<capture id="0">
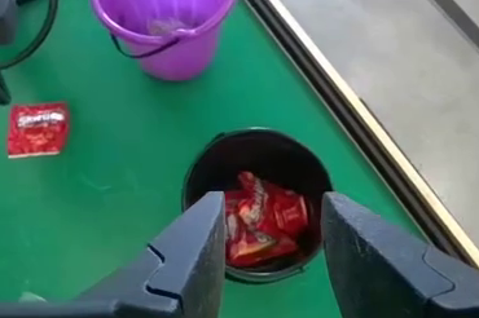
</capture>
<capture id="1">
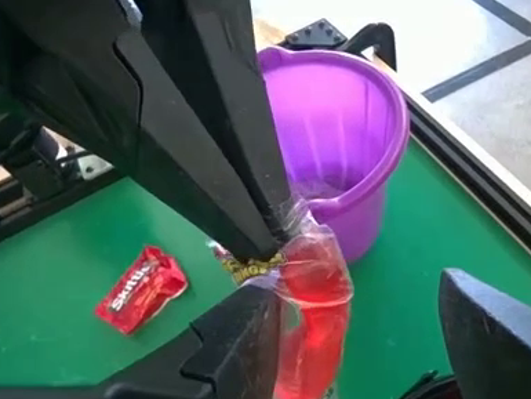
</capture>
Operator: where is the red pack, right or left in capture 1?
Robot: left
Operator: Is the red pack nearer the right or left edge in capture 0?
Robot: left
